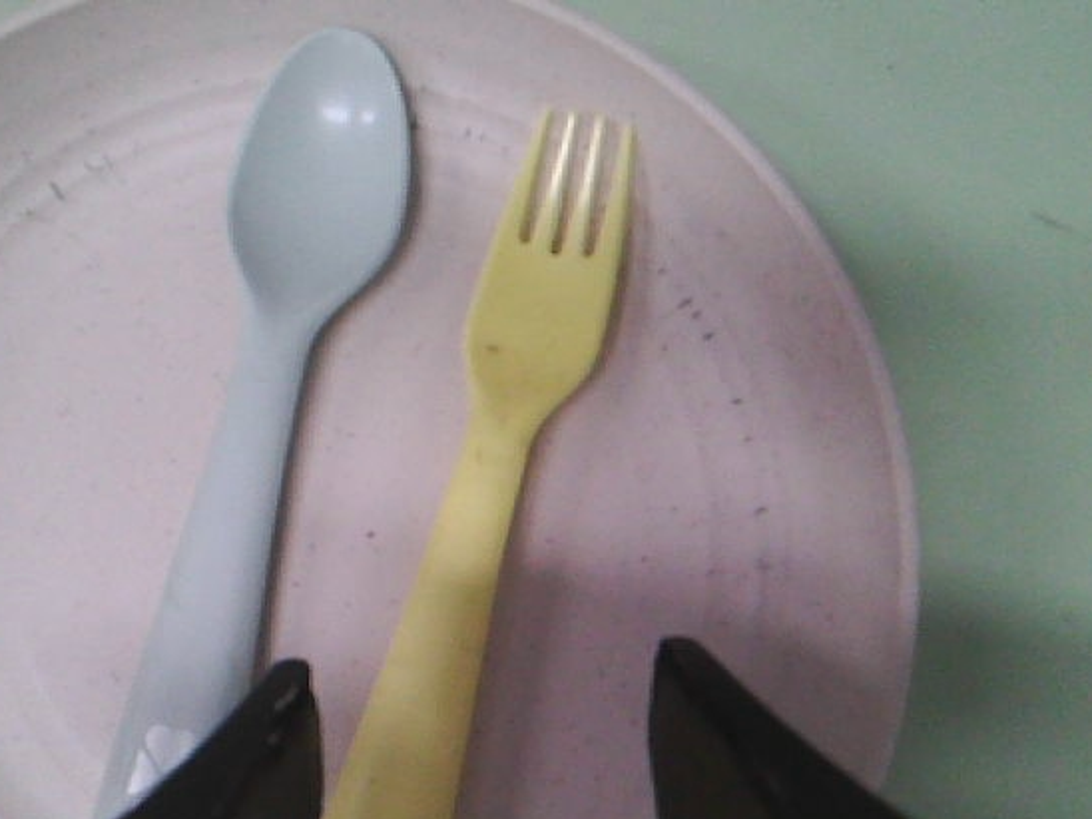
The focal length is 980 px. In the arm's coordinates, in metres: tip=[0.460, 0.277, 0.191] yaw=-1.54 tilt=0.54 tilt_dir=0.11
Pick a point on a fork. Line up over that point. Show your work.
Fork: at (546, 287)
Where the gripper would land: (515, 695)
Error right in the image ~ 0.007 m
Error up in the image ~ 0.072 m
Image right, in the arm's axes = (cos(yaw), sin(yaw)) = (cos(-1.54), sin(-1.54)) = (0.031, -1.000)
Image up, in the arm's axes = (-sin(yaw), cos(yaw)) = (1.000, 0.031)
Move = error right * image right + error up * image up = 0.007 * (0.031, -1.000) + 0.072 * (1.000, 0.031) = (0.072, -0.005) m
Goal = tip + move = (0.460, 0.277) + (0.072, -0.005) = (0.532, 0.272) m
Length of the move = sqrt(0.072**2 + (-0.005)**2) = 0.072 m
Lined up already (within 0.02 m)? 0.072 >= 0.02, so no
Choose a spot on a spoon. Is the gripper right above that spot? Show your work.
Spoon: at (319, 188)
Where the gripper would land: (515, 695)
Error right in the image ~ -0.032 m
Error up in the image ~ 0.090 m
Image right, in the arm's axes = (cos(yaw), sin(yaw)) = (cos(-1.54), sin(-1.54)) = (0.031, -1.000)
Image up, in the arm's axes = (-sin(yaw), cos(yaw)) = (1.000, 0.031)
Move = error right * image right + error up * image up = -0.032 * (0.031, -1.000) + 0.090 * (1.000, 0.031) = (0.089, 0.035) m
Goal = tip + move = (0.460, 0.277) + (0.089, 0.035) = (0.549, 0.312) m
Length of the move = sqrt(0.089**2 + 0.035**2) = 0.096 m
Lined up (within 0.02 m)? 0.096 >= 0.02, so no
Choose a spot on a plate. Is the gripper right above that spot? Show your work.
Plate: at (40, 279)
Where the gripper would land: (515, 695)
Error right in the image ~ -0.084 m
Error up in the image ~ 0.076 m
Image right, in the arm's axes = (cos(yaw), sin(yaw)) = (cos(-1.54), sin(-1.54)) = (0.031, -1.000)
Image up, in the arm's axes = (-sin(yaw), cos(yaw)) = (1.000, 0.031)
Move = error right * image right + error up * image up = -0.084 * (0.031, -1.000) + 0.076 * (1.000, 0.031) = (0.073, 0.086) m
Goal = tip + move = (0.460, 0.277) + (0.073, 0.086) = (0.533, 0.363) m
Length of the move = sqrt(0.073**2 + 0.086**2) = 0.113 m
Lined up (within 0.02 m)? 0.113 >= 0.02, so no
